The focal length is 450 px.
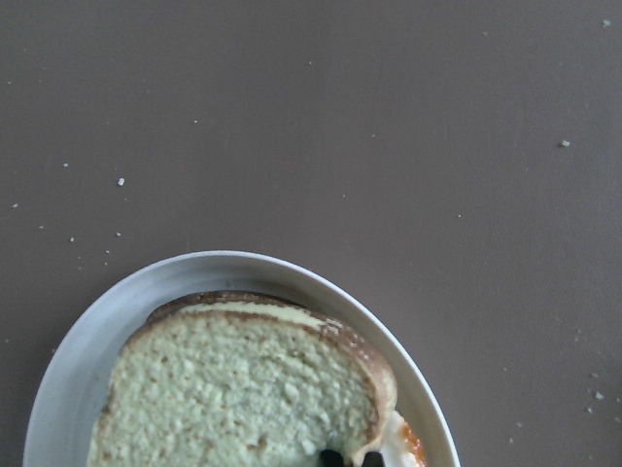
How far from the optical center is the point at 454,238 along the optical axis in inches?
7.90

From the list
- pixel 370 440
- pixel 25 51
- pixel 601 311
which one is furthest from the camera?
pixel 25 51

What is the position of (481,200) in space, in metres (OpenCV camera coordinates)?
(0.075, -0.014, 0.199)

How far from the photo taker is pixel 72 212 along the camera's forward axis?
0.843 feet

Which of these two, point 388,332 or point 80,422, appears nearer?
point 388,332

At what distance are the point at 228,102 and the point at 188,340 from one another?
13.1 centimetres

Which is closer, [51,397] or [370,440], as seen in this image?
[370,440]

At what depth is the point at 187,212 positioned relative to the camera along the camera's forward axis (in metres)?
0.237

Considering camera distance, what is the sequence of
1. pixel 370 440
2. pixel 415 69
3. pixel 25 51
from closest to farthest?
pixel 370 440 < pixel 415 69 < pixel 25 51

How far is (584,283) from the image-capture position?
185 millimetres

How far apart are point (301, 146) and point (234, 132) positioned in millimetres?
38

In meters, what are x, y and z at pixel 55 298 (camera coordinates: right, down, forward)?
(-0.145, 0.037, 0.254)

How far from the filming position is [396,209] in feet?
0.685

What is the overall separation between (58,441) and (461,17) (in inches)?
11.10

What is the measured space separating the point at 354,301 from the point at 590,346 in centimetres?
9.8

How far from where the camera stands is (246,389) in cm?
15.5

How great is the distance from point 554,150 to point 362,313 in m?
0.110

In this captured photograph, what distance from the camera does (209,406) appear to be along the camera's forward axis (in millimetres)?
157

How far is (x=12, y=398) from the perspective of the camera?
0.255 metres

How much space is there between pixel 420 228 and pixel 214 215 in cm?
10.4

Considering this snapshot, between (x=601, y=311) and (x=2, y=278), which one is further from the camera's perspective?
(x=2, y=278)

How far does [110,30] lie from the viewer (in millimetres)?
263

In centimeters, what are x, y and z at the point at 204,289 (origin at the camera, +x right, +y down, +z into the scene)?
(-5.3, 2.8, 22.0)
